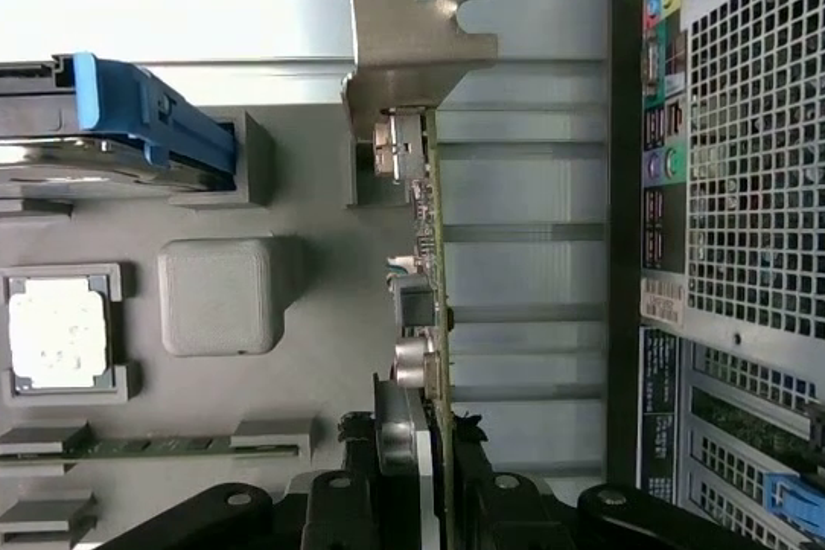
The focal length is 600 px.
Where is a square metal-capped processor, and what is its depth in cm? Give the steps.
Position in the image: (63, 306)
Edges: (62, 266), (72, 404)
Apparent size = sqrt((72 - 62)^2 + (404 - 266)^2) = 138 px
Real size ≈ 6.3 cm
Depth = focal length * real size / apparent size = 600 * 6.3 / 138 = 27.4 cm
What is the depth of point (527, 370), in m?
0.291
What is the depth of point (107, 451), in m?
0.268
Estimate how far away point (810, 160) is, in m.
0.170
